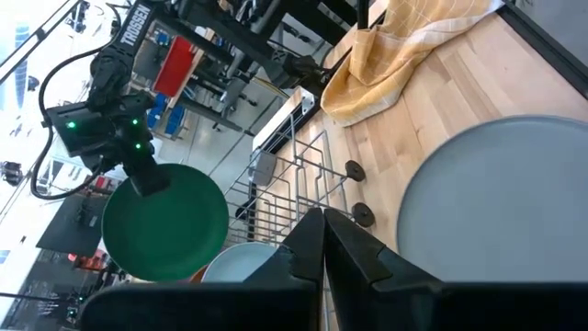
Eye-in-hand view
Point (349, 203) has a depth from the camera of 57.3 centimetres.
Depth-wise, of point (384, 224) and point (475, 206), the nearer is point (475, 206).
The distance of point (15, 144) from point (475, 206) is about 508.9 centimetres.
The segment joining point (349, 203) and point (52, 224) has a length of 302.7 centimetres.
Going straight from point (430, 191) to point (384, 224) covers 9.3 centimetres.
